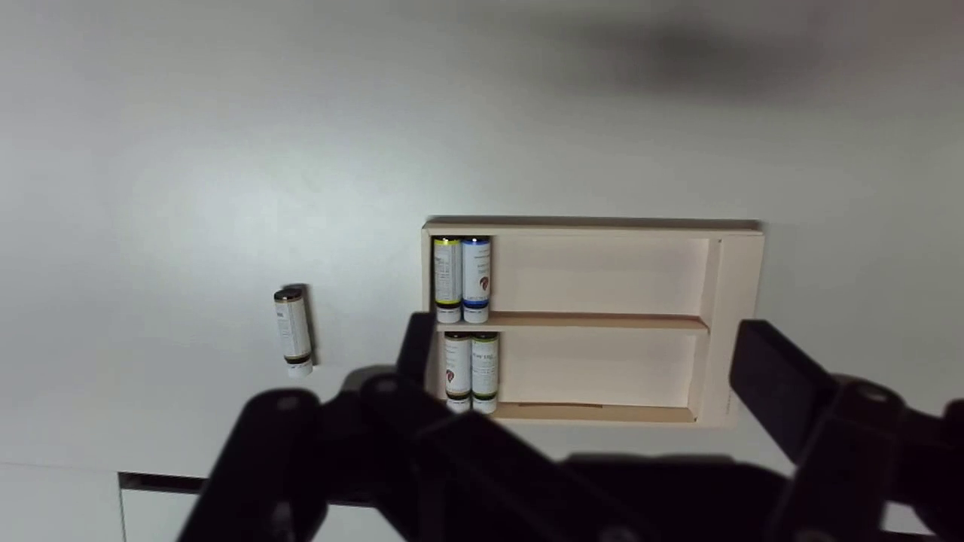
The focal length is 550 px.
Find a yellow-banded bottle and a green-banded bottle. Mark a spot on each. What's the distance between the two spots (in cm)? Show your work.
Yellow-banded bottle: at (448, 273), depth ≈ 47.2 cm
Green-banded bottle: at (485, 368), depth ≈ 50.1 cm
Difference across the image ≈ 9.2 cm
Depth difference = 50.1 - 47.2 = 2.9 cm
Distance = √(difference across the image² + depth difference²) = √(9.2² + 2.9²) = 9.6 cm
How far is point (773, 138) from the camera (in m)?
0.46
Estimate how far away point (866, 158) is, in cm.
47.2
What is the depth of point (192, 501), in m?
0.56
